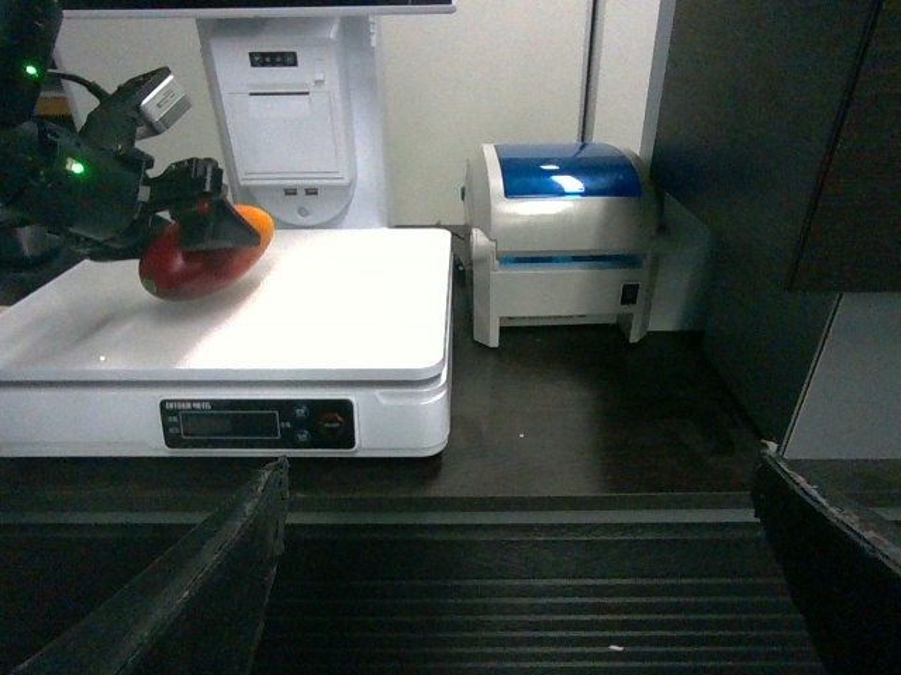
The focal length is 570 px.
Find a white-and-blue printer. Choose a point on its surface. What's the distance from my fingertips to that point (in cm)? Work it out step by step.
Where the fingertips would meet: at (510, 479), depth ~ 10.1 cm
White-and-blue printer: at (561, 214), depth ~ 50.4 cm
Forward = object depth - fingertip depth = 50.4 - 10.1 = 40.3 cm
Right of the fingertips ~ 8.0 cm
Down from the fingertips ~ -14.4 cm
Distance = sqrt(forward**2 + right**2 + down**2) = sqrt(40.3**2 + 8.0**2 + (-14.4)**2) = 43.5 cm
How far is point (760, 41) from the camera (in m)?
0.32
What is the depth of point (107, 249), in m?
0.37
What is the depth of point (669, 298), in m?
0.56
